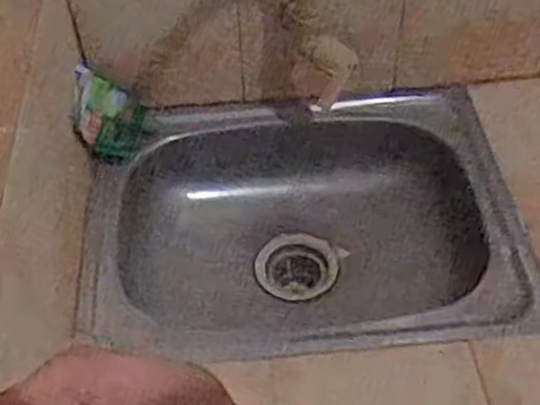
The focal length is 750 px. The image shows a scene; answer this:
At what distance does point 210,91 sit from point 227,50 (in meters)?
0.066

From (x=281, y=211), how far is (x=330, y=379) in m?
0.326

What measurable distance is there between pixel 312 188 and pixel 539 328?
1.192 ft

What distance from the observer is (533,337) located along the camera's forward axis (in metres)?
0.740

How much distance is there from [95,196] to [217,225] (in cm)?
17.0

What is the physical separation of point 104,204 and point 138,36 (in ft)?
0.699

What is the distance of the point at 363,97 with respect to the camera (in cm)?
100.1

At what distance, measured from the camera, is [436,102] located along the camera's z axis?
1.001m

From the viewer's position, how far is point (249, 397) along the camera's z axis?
71.0 centimetres

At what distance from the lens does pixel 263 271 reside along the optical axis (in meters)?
0.981

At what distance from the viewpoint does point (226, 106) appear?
3.295 feet

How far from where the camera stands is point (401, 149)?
989mm

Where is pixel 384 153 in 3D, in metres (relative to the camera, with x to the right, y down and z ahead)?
(0.150, -0.063, 0.993)

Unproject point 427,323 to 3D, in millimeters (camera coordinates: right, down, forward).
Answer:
(162, 124, 775)

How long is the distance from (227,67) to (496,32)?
0.338 meters

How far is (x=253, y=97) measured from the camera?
1011mm

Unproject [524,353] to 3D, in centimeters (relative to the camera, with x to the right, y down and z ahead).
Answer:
(24.4, 14.5, 72.7)

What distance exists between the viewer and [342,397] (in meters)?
0.713

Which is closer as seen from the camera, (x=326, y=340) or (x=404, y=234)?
(x=326, y=340)

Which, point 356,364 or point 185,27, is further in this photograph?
point 185,27
